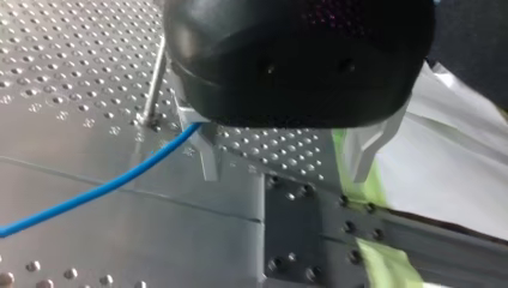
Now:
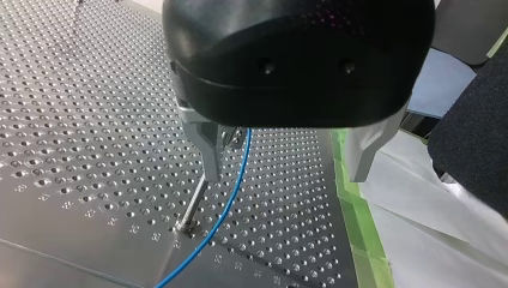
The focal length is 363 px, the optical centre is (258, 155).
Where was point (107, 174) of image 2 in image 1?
[53, 66]
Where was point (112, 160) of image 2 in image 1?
[58, 51]
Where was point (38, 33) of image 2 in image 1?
out of view
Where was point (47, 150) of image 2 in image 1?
out of view
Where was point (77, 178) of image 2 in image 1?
[17, 71]
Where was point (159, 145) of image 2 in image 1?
[115, 35]
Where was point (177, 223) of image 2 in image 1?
[139, 116]
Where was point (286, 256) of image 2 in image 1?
[263, 146]
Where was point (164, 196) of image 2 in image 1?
[122, 88]
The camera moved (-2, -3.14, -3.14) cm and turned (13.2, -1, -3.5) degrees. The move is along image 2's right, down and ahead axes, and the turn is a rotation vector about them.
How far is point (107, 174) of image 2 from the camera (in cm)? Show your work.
Same point in image 1: (53, 66)
Lens distortion: small
With the camera's turn undone = (53, 66) rotated by (-13.2, 1, 3.5) degrees = (71, 140)
Disparity in x = 71 − 107 = -36 px
Pixels from centre = 71 − 258 = -187 px
Depth = (focal length × move right − pixels from centre × move ahead) / disparity = (363 × (-2) − (-187) × (-3.14)) / (-36) = (-726 − 587.18) / (-36) = -1313.18 / (-36) = 36.5 cm
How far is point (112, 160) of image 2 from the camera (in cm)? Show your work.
Same point in image 1: (58, 51)
Lens distortion: small
With the camera's turn undone = (58, 51) rotated by (-13.2, 1, 3.5) degrees = (78, 127)
Disparity in x = 78 − 112 = -34 px
Pixels from centre = 78 − 258 = -180 px
Depth = (focal length × move right − pixels from centre × move ahead) / disparity = (363 × (-2) − (-180) × (-3.14)) / (-34) = (-726 − 565.2) / (-34) = -1291.2 / (-34) = 38.0 cm
